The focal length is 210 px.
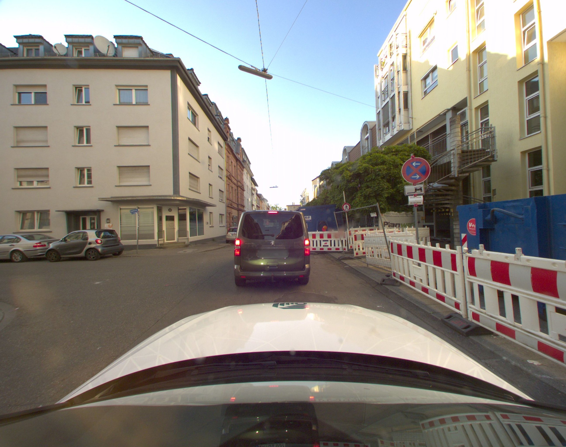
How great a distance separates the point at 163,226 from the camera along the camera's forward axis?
1527 centimetres

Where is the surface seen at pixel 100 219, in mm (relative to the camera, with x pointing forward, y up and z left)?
(14177, 180, 12482)

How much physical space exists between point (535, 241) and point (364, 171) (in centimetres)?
737

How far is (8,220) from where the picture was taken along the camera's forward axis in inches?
549

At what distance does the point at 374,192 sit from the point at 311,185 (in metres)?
58.3

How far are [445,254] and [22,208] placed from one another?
22.7 m

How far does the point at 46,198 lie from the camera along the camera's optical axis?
14.1 metres

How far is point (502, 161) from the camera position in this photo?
9.33m

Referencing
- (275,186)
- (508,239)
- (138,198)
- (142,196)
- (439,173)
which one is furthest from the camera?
(275,186)

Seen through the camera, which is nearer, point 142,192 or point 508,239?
point 508,239

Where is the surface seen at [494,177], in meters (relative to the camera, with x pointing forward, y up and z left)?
(9.71, 2.01, -9.50)

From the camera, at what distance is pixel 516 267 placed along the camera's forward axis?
228 cm

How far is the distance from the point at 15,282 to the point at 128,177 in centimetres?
961

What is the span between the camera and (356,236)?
348 inches

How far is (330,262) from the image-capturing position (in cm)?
840

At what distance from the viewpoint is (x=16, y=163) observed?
1400 cm

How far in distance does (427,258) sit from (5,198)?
77.0 feet

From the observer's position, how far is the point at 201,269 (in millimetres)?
7337

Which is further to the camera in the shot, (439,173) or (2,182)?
(2,182)

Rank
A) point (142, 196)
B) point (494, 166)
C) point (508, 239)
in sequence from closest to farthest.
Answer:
point (508, 239)
point (494, 166)
point (142, 196)

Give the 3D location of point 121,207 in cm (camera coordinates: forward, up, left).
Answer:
(1439, 98, 1120)

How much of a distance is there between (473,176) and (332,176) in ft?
22.9

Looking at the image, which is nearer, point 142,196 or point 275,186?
point 142,196
